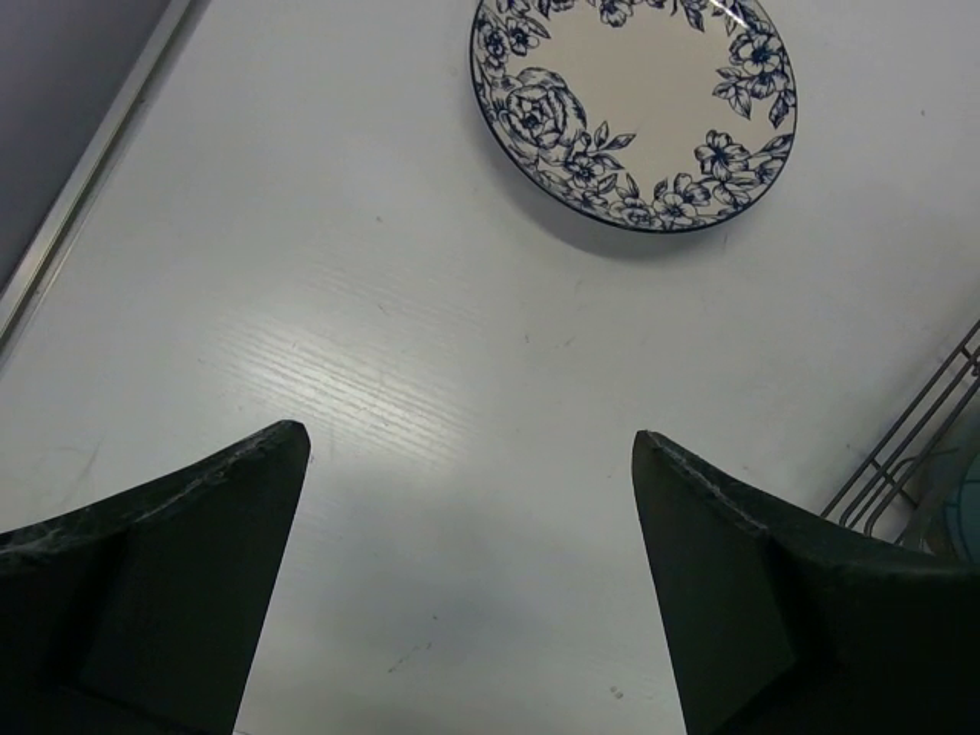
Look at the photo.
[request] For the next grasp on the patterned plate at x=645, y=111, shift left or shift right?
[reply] right
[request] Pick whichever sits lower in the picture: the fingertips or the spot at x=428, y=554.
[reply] the spot at x=428, y=554
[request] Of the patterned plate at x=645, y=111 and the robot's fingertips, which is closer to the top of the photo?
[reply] the patterned plate at x=645, y=111
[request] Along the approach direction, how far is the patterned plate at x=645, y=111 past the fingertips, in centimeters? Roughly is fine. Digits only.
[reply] 29
